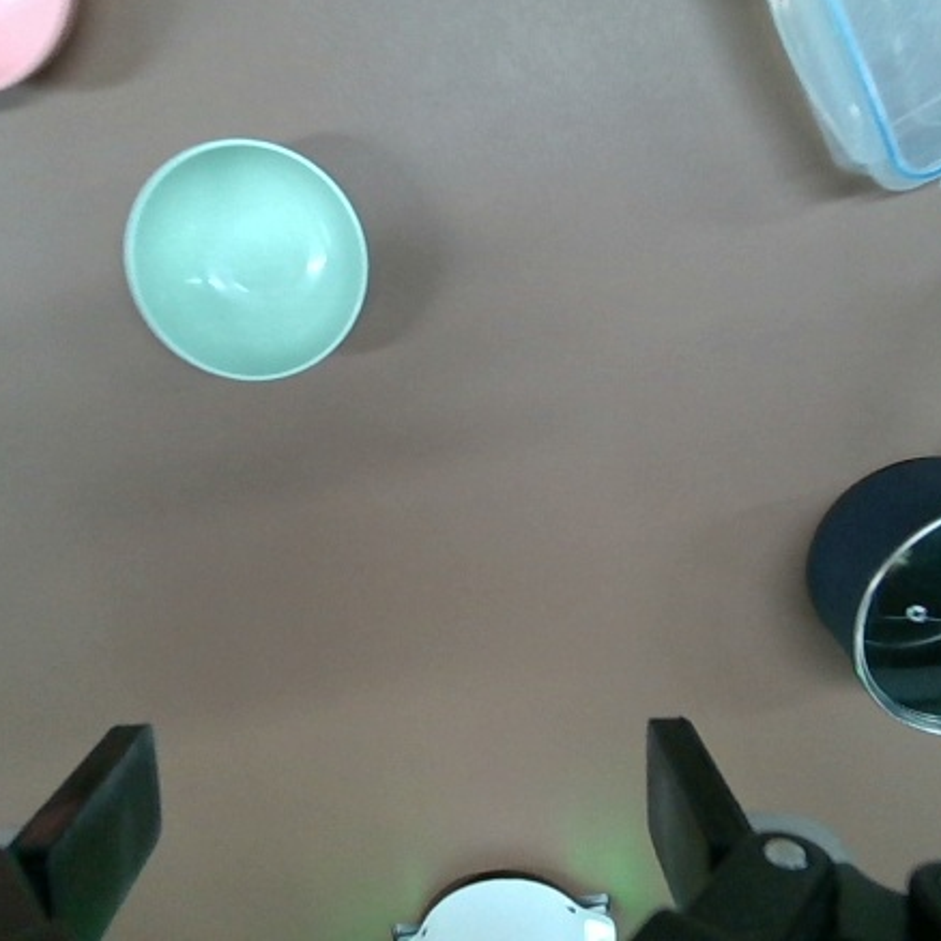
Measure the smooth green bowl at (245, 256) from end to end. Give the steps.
Physical size ≈ 14.0 cm
Opposite edges: (123, 261), (368, 261)
Size in pixels = 368 - 123 = 245 px
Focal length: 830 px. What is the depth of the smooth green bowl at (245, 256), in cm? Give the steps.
Depth = focal length · physical size / size in pixels = 830 · 14.0 / 245 = 47.4 cm
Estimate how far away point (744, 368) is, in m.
0.552
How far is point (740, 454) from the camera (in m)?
0.573
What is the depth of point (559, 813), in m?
0.675
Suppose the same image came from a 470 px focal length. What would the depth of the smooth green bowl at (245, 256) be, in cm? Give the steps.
Depth = focal length · physical size / size in pixels = 470 · 14.0 / 245 = 26.9 cm
